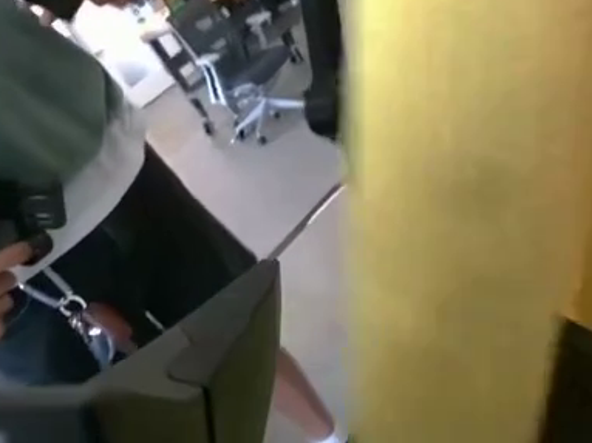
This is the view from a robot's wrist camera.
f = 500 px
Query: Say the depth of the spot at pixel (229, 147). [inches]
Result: Depth: 155.2 inches.
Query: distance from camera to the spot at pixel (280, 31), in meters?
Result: Looks like 4.201 meters.
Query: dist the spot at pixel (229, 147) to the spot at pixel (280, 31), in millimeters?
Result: roughly 1129 millimeters
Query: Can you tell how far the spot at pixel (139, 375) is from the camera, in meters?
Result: The depth is 0.061 meters.
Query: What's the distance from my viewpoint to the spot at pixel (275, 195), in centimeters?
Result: Approximately 292.8 centimeters.
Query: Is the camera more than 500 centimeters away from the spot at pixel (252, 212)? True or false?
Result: False
